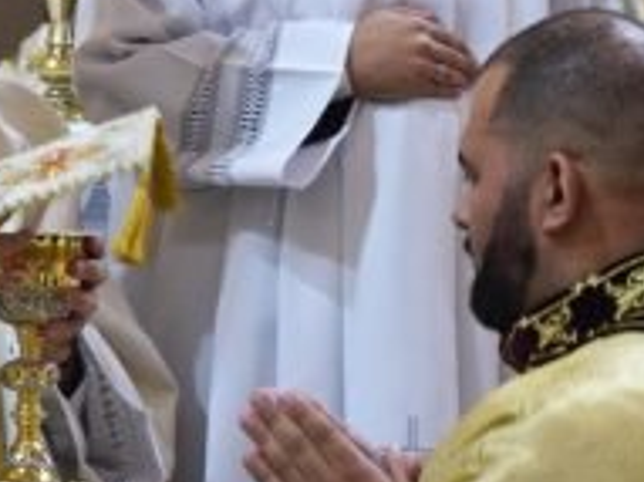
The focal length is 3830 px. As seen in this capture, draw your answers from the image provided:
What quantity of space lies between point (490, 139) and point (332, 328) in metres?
1.65

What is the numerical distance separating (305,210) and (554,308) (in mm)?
1679

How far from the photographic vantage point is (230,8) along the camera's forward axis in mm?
4799

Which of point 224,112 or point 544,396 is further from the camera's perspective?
point 224,112

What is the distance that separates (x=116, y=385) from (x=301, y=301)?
0.30 meters

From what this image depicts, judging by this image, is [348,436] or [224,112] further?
[224,112]

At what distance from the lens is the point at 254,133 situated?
15.2 feet

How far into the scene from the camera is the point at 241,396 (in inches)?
187

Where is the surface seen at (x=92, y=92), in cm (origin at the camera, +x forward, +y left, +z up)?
(481, 29, 19)

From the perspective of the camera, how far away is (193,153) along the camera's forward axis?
4.73 metres

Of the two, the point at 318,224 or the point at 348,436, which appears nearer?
the point at 348,436

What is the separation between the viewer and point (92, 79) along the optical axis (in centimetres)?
479

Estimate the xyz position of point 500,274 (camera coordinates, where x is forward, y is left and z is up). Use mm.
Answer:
(3101, -145, -27)

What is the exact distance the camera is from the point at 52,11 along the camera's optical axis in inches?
199

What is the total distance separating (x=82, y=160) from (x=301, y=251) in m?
0.63

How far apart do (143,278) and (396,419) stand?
1.38ft

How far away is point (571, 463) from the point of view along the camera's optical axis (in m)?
2.94

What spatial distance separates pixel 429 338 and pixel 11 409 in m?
0.52

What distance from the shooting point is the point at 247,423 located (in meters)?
3.14

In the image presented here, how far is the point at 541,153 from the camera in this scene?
307cm

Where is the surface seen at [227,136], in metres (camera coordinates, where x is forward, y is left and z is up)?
(4.67, 0.11, 0.13)
